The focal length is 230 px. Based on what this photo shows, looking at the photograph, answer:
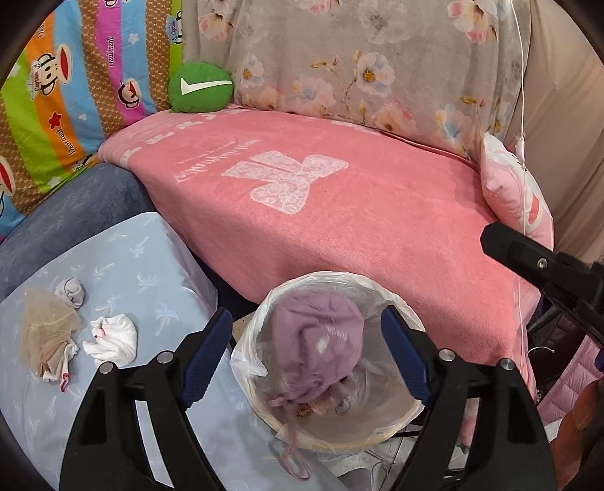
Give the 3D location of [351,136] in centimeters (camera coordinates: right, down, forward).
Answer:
(14.9, -37.2, 71.1)

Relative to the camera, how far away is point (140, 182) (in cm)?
61.2

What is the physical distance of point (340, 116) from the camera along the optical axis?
2.775 ft

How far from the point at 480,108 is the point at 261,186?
75.6 centimetres

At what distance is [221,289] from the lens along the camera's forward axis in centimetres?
59.1

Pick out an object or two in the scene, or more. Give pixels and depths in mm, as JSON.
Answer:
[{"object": "bin", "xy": [400, 419], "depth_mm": 196}]

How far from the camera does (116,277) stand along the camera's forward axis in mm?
303

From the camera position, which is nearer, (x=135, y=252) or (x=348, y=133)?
(x=135, y=252)

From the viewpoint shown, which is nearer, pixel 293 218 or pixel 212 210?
pixel 293 218

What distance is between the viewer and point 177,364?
0.07 m

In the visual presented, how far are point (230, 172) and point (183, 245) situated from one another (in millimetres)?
193

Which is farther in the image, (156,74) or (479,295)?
(156,74)

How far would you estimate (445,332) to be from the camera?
0.31m

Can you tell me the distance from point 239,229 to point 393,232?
0.28 m

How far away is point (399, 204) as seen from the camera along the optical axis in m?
0.45

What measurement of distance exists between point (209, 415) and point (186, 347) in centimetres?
19.5

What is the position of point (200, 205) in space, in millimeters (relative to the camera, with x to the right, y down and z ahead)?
(-221, -86, 438)

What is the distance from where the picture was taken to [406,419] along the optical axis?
193mm
